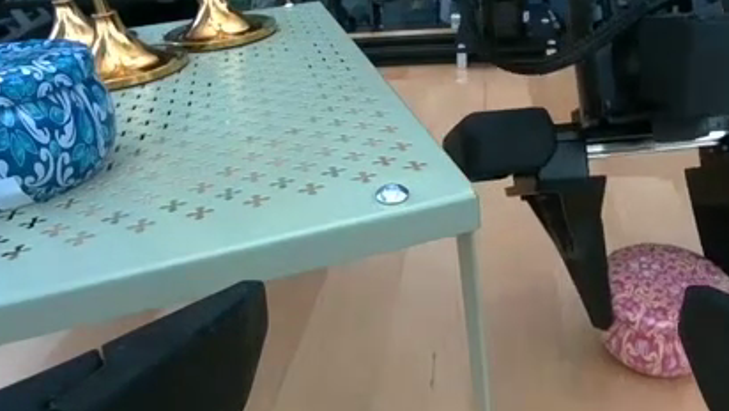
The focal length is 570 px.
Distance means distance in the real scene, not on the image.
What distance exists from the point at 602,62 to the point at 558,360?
14.8cm

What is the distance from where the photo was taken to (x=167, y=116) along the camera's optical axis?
0.25 meters

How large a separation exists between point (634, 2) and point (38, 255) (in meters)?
0.22

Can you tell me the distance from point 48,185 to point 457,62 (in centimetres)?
62.6

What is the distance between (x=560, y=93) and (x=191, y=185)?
514 mm

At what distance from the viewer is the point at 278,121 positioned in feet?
0.75

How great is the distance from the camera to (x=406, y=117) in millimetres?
213

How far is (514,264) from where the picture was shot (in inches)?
14.07

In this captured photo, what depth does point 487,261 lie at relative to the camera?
365mm

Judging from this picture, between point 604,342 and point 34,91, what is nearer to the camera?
point 34,91

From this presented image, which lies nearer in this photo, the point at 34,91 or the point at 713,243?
the point at 34,91

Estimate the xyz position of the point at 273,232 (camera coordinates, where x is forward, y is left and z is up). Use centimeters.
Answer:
(15.5, 2.4, -0.7)

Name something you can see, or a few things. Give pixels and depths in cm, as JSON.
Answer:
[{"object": "pink patterned tin", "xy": [664, 309], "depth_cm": 24.8}]

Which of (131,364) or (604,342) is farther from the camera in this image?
(604,342)

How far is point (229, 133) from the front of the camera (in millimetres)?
223

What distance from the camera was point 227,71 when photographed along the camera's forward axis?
0.30 m

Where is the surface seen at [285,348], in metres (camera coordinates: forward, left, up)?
(0.320, 0.042, -0.078)

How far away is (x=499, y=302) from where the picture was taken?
0.33 m
